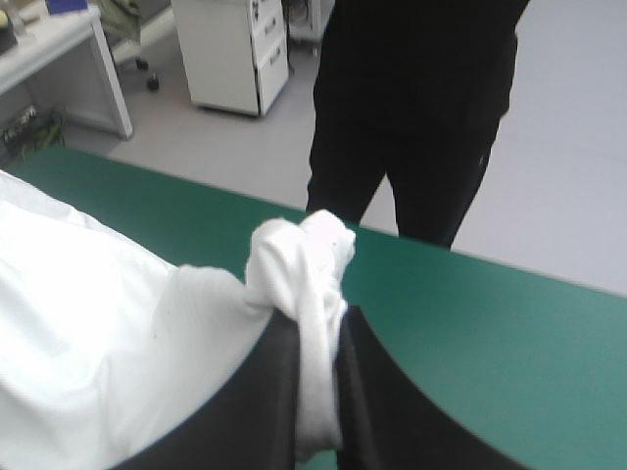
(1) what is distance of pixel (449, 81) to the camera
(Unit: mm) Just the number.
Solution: 706
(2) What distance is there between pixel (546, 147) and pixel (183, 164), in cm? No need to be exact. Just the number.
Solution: 147
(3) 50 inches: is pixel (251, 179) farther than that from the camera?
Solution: yes
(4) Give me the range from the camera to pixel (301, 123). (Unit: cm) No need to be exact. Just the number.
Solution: 219
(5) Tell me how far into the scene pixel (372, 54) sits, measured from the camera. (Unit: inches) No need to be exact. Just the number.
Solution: 28
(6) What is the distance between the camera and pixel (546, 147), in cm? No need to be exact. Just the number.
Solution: 195
